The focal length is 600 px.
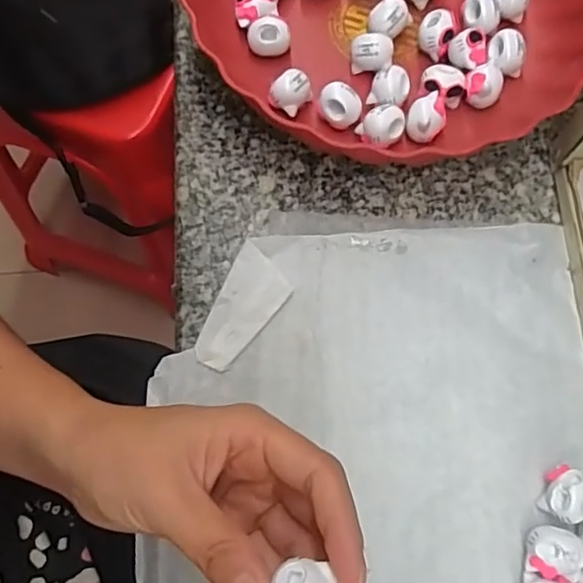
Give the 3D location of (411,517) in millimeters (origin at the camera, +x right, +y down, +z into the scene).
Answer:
(59, 111, 284)

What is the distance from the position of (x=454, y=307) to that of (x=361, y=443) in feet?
0.294

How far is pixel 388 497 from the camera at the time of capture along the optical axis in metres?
0.287

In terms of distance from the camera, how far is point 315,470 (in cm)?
19.7

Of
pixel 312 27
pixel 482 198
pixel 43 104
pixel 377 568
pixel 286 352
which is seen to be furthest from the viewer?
pixel 43 104

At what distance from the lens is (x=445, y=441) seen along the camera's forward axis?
29.6cm

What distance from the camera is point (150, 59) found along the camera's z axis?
0.655m

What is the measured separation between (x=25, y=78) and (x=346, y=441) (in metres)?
0.577

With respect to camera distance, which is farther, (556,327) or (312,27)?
(312,27)

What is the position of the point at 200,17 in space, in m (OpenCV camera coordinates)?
(-0.052, -0.158, 0.356)

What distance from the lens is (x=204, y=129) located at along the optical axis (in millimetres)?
365

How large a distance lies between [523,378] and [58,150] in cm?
62.9

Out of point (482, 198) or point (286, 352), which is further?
point (482, 198)

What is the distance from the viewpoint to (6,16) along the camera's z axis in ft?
2.142

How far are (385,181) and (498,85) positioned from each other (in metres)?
0.087

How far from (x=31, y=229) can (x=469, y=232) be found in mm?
881

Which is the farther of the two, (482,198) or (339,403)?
(482,198)

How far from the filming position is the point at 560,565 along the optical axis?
264 millimetres

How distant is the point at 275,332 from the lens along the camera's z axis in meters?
0.315

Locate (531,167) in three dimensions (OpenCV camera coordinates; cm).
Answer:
(14.4, -7.3, 35.8)

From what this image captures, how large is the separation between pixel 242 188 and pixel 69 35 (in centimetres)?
41.5

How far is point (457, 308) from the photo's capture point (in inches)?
12.64

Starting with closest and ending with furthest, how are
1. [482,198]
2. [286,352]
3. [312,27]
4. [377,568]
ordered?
1. [377,568]
2. [286,352]
3. [482,198]
4. [312,27]
